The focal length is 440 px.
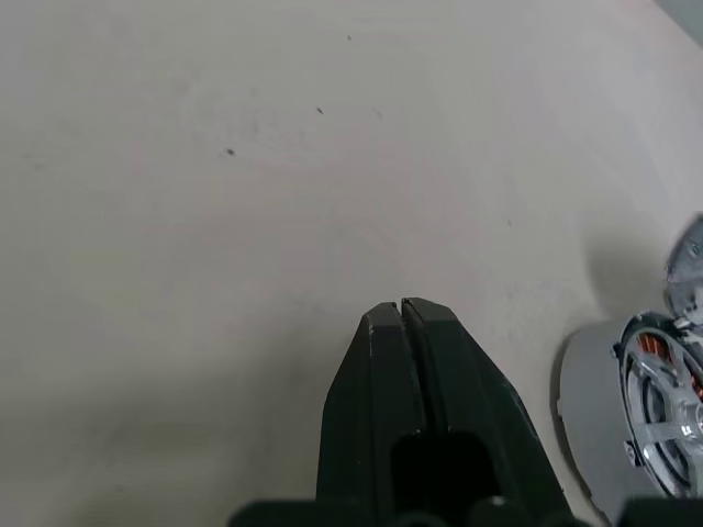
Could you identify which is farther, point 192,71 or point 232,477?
point 192,71

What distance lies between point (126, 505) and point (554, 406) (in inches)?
5.83

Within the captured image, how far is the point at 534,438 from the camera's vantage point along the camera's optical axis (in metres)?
0.064

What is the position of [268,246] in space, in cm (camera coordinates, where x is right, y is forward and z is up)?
(-2.5, 13.0, 0.6)

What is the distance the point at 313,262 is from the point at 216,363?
4.3 centimetres

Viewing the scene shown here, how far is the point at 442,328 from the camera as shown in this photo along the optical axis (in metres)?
0.077

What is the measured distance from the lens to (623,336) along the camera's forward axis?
162 mm

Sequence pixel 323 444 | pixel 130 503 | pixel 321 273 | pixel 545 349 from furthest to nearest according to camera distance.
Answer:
pixel 545 349, pixel 321 273, pixel 130 503, pixel 323 444

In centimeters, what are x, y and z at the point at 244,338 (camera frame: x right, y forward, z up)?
(-2.9, 11.5, -1.9)

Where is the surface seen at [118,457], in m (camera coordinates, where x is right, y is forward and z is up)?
(-0.051, 0.094, -0.041)

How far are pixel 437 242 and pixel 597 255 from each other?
115 mm

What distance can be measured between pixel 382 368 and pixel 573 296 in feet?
0.542

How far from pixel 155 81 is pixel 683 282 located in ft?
0.700

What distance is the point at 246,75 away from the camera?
6.01 inches

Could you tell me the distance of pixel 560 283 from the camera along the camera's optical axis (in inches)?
7.92

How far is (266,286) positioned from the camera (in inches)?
4.90

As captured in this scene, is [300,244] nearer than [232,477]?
No

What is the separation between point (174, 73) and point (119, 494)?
0.396 ft

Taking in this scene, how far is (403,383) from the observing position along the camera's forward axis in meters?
0.068

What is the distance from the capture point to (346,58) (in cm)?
18.4

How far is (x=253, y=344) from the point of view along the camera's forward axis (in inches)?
4.56

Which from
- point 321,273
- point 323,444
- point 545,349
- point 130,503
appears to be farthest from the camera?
point 545,349

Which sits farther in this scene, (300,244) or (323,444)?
(300,244)
